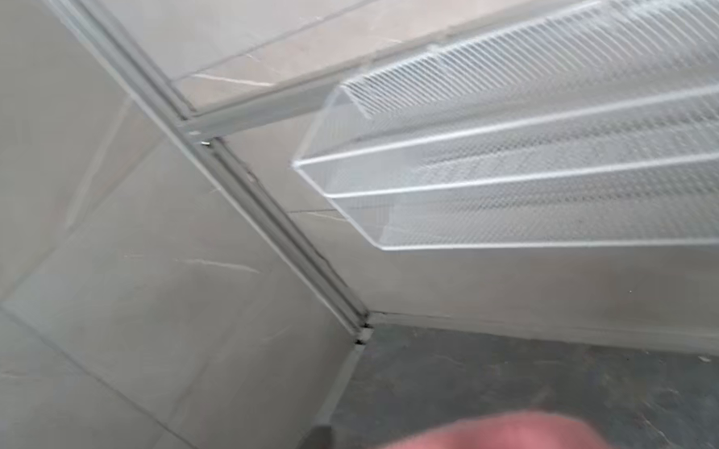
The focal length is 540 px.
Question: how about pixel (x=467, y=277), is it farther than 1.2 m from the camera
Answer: no

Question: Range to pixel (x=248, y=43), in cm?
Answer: ~60.4 cm

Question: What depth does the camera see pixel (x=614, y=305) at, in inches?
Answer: ~24.9 in

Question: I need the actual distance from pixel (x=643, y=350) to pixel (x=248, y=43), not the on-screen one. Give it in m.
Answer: ~0.557 m

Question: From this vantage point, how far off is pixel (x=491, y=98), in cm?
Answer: ~44.2 cm

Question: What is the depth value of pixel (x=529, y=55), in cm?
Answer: ~39.5 cm

